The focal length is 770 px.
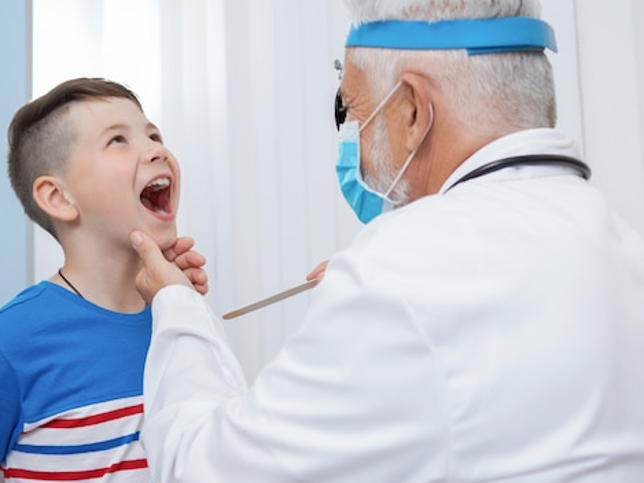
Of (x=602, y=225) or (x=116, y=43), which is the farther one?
(x=116, y=43)

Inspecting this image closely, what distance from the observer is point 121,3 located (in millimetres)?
1940

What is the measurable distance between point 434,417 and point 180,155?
130 centimetres

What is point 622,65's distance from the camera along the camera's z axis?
1.27 meters

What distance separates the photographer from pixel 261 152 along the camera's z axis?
5.51ft

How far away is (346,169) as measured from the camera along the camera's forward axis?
1031 millimetres

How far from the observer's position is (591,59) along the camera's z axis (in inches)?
51.2

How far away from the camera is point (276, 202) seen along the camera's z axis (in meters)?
1.66

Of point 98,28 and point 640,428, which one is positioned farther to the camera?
point 98,28

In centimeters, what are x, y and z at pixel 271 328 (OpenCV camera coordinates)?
(-11, 19, 166)

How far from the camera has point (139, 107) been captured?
128 centimetres

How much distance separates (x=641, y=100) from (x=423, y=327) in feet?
2.63

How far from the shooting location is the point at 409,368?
66 cm

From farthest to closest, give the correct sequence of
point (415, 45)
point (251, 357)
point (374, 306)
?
point (251, 357) > point (415, 45) > point (374, 306)

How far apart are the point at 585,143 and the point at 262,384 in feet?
2.72

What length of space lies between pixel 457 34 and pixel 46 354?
692 millimetres

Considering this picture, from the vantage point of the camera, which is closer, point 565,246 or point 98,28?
point 565,246

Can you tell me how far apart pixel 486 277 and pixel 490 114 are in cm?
25

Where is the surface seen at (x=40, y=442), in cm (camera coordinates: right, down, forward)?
(-38, 27, 104)

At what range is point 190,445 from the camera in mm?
747

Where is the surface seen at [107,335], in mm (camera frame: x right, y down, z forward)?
(-312, 137, 1112)

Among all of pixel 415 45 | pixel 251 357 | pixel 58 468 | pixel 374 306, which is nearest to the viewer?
pixel 374 306

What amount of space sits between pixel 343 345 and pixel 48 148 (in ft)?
2.49
